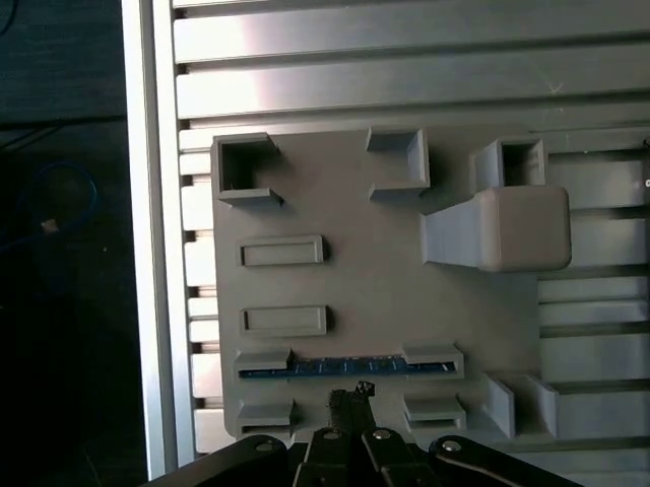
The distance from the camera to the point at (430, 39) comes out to 276 mm.
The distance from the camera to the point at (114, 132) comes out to 1135 mm.
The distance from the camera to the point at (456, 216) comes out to 183 mm.
